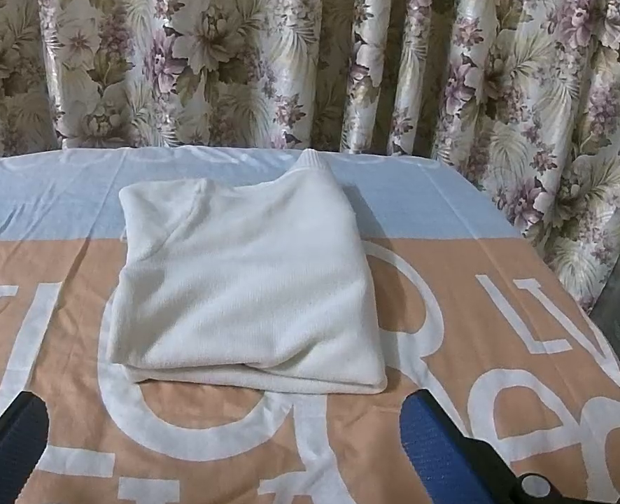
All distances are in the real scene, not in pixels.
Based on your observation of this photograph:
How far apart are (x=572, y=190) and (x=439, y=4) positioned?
443mm

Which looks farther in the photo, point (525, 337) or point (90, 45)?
point (90, 45)

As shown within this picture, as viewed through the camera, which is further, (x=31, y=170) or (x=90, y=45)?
(x=90, y=45)

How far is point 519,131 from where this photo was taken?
777 mm

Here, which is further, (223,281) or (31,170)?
(31,170)

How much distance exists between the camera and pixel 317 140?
836 millimetres

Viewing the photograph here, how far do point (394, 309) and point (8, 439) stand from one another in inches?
12.91

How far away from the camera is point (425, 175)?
2.056 feet

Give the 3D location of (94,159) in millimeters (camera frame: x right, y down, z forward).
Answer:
(-303, -137, 552)

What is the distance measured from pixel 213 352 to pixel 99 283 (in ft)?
0.50

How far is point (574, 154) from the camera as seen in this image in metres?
0.73

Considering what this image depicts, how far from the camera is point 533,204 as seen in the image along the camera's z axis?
770mm

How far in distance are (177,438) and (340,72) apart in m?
0.72

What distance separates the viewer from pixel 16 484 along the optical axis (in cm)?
7.3

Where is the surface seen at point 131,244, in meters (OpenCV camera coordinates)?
(-0.134, -0.006, 0.306)

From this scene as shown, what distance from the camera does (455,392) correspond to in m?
0.30

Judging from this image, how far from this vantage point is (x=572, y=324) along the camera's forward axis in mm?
383

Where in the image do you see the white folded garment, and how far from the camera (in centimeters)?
(248,292), 29.6 centimeters
